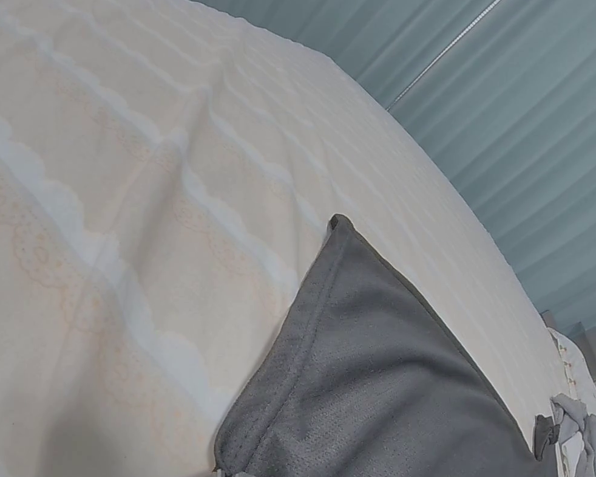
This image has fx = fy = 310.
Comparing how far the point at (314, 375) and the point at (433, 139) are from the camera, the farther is the point at (433, 139).
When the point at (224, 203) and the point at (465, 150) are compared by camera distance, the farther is the point at (465, 150).
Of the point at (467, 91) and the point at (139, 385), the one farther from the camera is the point at (467, 91).
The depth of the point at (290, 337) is 0.132 m.
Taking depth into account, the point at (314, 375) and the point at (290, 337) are 0.019 m apart.
